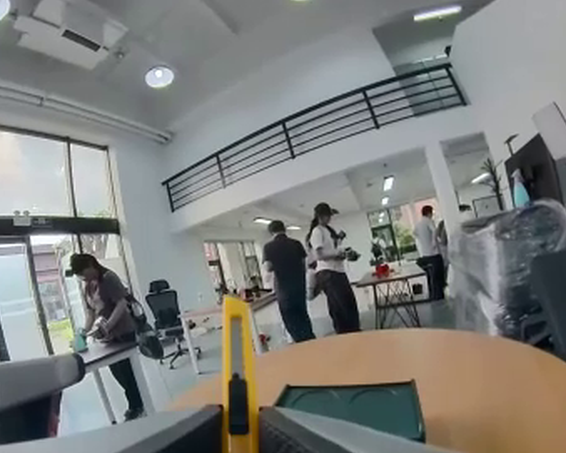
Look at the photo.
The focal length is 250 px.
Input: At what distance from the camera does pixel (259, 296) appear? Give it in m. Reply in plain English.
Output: Pixel (259, 296) sits about 2.70 m away.
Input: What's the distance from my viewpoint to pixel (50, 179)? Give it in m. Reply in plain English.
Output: Roughly 3.28 m.
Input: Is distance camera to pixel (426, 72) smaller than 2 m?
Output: No.
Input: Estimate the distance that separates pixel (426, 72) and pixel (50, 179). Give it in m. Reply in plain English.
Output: Approximately 6.59 m.
